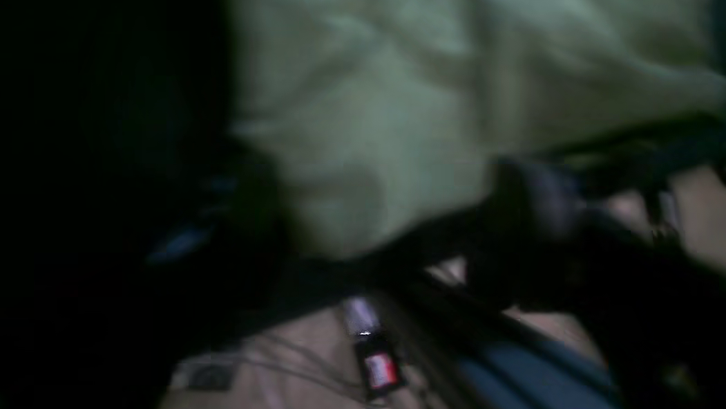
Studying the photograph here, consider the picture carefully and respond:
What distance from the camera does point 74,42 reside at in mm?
137

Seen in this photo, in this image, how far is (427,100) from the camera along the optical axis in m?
0.154

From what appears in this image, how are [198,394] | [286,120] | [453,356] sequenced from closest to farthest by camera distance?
[286,120], [453,356], [198,394]

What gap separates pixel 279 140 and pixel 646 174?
18.2 centimetres

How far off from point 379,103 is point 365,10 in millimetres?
36

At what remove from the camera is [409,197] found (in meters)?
0.151

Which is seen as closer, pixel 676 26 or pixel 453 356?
pixel 676 26

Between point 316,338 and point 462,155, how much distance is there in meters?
0.771

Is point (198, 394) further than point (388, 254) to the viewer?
Yes

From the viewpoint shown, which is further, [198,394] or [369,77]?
[198,394]

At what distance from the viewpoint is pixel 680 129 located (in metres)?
0.179

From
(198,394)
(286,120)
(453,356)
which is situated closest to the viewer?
(286,120)

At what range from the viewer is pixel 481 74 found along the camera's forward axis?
15.5 cm

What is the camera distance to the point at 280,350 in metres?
0.835

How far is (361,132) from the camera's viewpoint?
0.145 meters

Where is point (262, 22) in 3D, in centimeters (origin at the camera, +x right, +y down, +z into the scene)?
(-3.7, -6.7, 14.0)

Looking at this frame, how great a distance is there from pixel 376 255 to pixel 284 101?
7.2 centimetres

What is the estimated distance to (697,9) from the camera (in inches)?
6.57

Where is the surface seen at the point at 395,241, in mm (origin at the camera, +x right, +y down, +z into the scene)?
(14, 16, 161)

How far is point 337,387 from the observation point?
0.857m

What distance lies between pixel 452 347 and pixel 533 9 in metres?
0.197

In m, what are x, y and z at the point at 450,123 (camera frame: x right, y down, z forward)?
(0.037, -0.034, 0.157)
